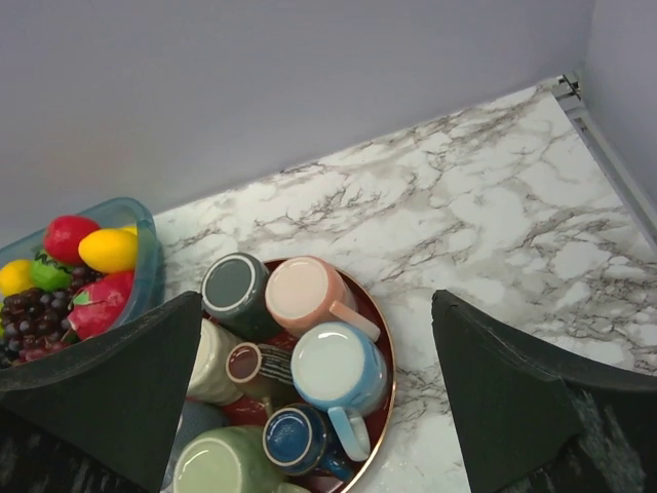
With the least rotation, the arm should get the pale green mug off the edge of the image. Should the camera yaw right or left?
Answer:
right
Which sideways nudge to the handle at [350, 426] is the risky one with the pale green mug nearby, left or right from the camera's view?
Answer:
left
